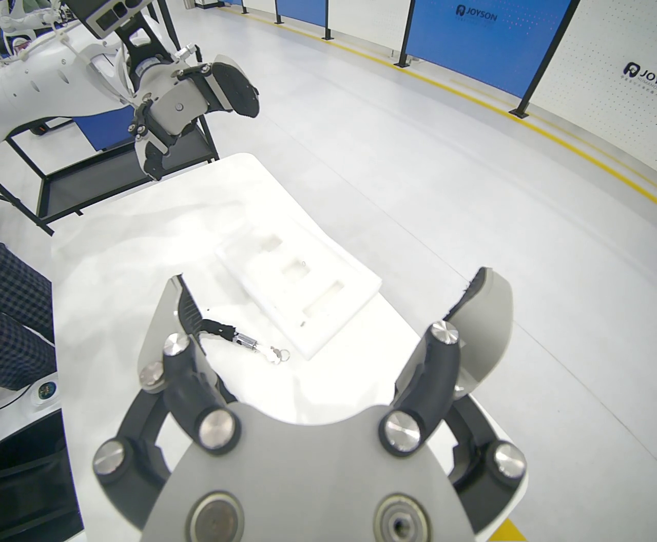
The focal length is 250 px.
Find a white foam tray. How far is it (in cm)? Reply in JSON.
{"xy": [303, 287], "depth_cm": 48.1}
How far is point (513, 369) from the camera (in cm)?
95.0
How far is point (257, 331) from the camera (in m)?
0.464
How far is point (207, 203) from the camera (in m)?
0.651
